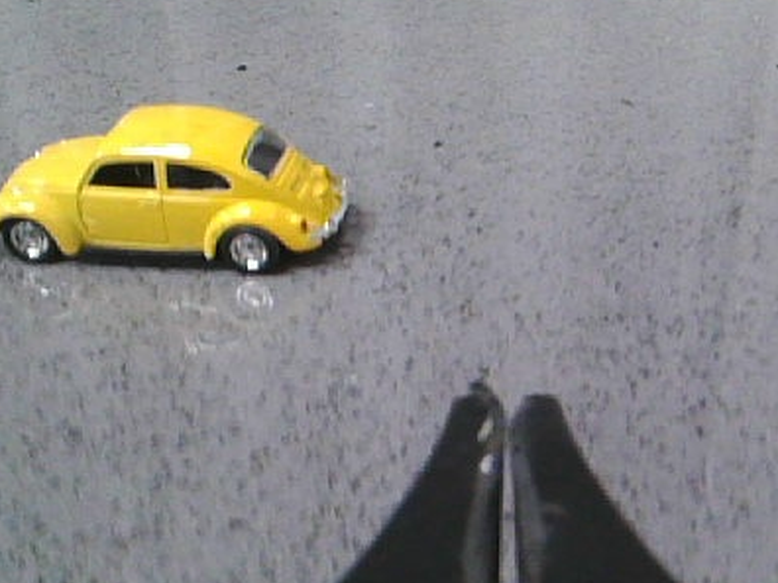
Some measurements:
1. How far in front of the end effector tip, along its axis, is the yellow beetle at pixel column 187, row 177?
17.7cm forward.
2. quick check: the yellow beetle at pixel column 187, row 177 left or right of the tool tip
Left, I think.
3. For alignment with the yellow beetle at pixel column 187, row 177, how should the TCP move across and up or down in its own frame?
Shift 9.4cm left and 2.4cm down.
